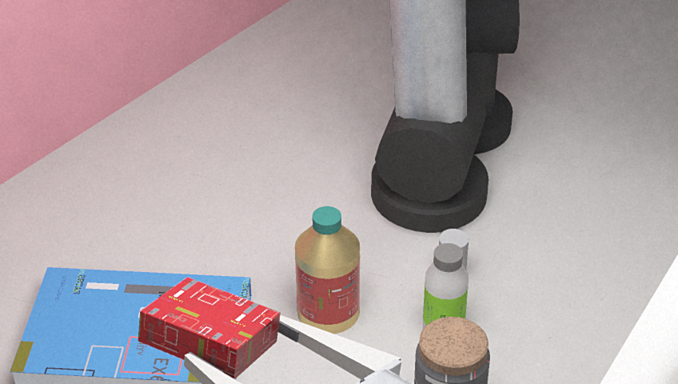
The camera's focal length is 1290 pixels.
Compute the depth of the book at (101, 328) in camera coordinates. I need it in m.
1.35 metres
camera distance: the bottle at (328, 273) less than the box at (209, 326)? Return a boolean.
False
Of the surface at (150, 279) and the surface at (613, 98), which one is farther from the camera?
The surface at (613, 98)
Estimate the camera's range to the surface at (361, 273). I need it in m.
1.46 metres
